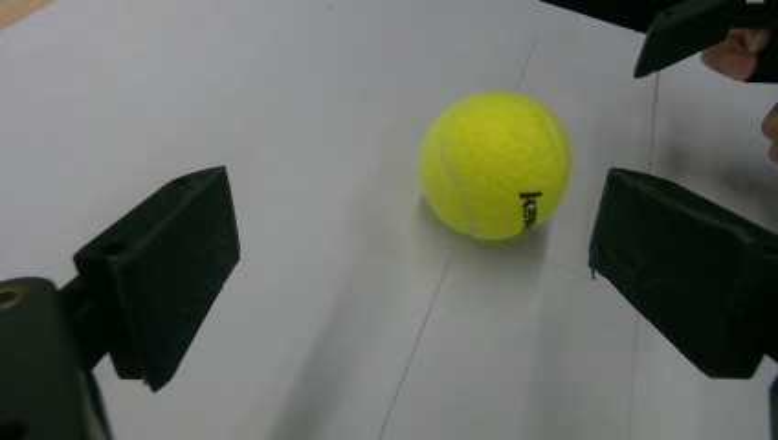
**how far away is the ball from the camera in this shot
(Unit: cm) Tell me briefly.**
The ball sits about 15.3 cm away.

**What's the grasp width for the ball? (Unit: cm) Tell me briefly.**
6.4 cm or so.

